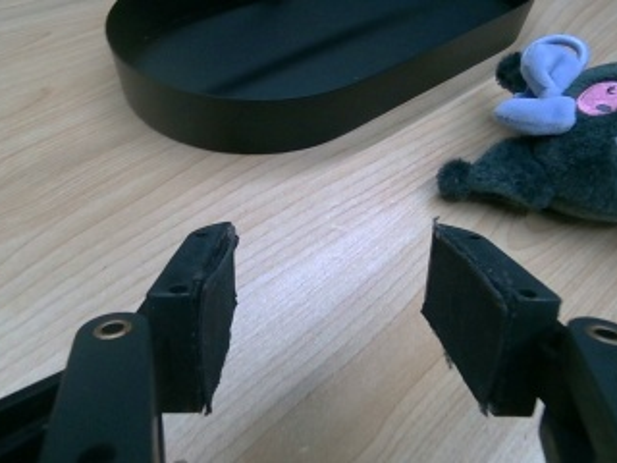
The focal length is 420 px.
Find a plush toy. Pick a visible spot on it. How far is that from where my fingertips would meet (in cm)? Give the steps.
Where the fingertips would meet: pixel (327, 259), depth ≈ 11.4 cm
Plush toy: pixel (598, 161), depth ≈ 15.4 cm
Ahead = object depth - fingertip depth = 15.4 - 11.4 = 4.0 cm
Right of the fingertips ≈ 10.5 cm
Down from the fingertips ≈ -3.4 cm
Distance = sqrt(ahead^2 + right^2 + down^2) = sqrt(4.0^2 + 10.5^2 + (-3.4)^2) = 11.7 cm
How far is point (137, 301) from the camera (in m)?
0.150
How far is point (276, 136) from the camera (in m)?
0.194
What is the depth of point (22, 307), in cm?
14.7
